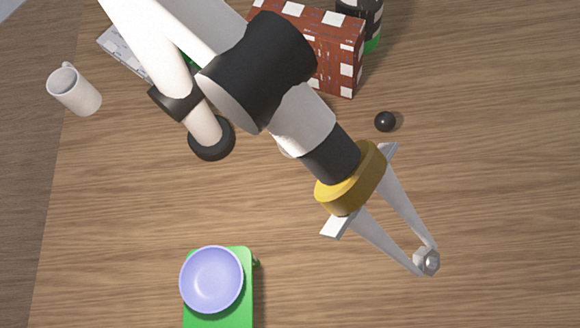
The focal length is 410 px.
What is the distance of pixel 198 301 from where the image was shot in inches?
23.29

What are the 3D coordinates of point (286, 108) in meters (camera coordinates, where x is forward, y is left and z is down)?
(0.314, 0.002, -0.042)

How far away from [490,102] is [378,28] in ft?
0.816

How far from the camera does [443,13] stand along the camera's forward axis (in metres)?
0.843

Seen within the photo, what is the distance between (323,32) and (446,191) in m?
0.341

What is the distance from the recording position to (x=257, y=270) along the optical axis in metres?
0.691

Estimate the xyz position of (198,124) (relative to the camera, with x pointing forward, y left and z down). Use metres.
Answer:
(0.677, 0.152, -0.065)

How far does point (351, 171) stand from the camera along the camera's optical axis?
346 mm

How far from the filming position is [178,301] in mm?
688

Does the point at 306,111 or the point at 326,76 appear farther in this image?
the point at 326,76

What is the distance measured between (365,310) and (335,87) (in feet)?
1.304

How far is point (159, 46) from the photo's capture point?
1.562ft

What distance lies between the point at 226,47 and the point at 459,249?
1.761 feet

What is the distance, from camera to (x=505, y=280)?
641 millimetres

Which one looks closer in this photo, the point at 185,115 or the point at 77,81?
the point at 185,115

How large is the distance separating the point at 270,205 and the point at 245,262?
0.468 feet

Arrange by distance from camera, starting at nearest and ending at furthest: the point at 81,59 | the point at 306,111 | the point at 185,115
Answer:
the point at 306,111
the point at 185,115
the point at 81,59

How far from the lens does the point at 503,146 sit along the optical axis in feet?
2.370

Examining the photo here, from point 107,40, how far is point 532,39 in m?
0.870

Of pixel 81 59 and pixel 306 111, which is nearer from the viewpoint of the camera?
pixel 306 111

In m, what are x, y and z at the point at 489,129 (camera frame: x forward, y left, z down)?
(0.737, -0.359, -0.062)

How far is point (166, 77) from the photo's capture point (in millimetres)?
535

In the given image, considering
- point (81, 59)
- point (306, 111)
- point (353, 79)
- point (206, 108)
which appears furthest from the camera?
point (81, 59)
